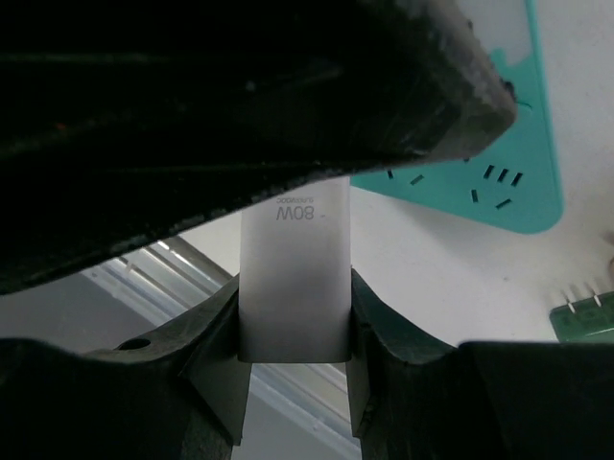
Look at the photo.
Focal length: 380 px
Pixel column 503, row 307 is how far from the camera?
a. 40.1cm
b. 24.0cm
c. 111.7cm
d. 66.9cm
b
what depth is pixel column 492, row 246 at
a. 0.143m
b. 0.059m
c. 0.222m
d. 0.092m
c
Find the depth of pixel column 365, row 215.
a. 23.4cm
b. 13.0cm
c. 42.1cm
a
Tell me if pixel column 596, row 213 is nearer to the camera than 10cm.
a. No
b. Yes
a
